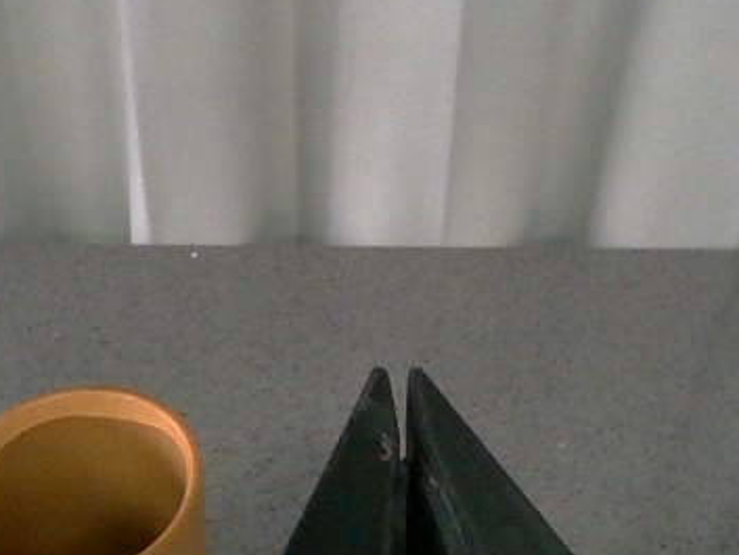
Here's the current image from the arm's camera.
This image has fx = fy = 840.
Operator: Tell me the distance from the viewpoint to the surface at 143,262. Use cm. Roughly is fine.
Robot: 57 cm.
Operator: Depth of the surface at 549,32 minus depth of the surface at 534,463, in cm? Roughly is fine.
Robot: 7 cm.
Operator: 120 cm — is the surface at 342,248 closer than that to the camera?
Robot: Yes.
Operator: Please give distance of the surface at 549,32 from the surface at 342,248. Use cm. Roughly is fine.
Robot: 20 cm.
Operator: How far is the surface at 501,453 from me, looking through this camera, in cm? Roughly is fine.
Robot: 46 cm.
